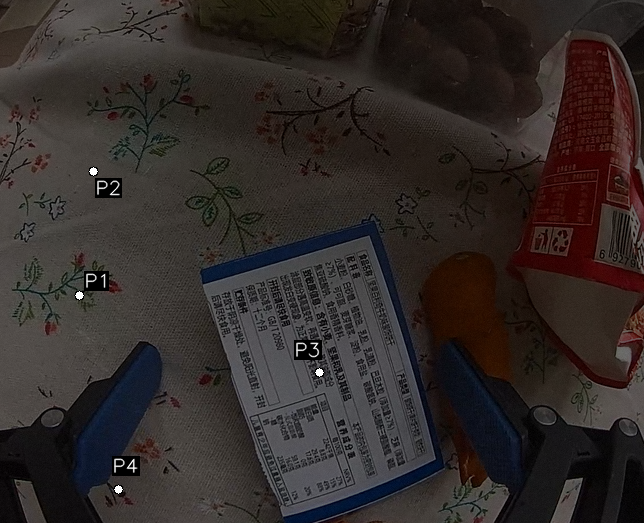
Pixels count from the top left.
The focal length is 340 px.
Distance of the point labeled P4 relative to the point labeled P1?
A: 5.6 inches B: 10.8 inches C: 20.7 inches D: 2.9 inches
D: 2.9 inches
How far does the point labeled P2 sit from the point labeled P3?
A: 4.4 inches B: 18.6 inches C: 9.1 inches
A: 4.4 inches
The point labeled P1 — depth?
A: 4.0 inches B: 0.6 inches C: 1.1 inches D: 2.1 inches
A: 4.0 inches
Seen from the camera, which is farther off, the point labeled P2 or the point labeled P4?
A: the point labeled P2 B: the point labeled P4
A: the point labeled P2
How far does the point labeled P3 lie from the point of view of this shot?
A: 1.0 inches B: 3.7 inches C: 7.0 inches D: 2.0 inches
B: 3.7 inches
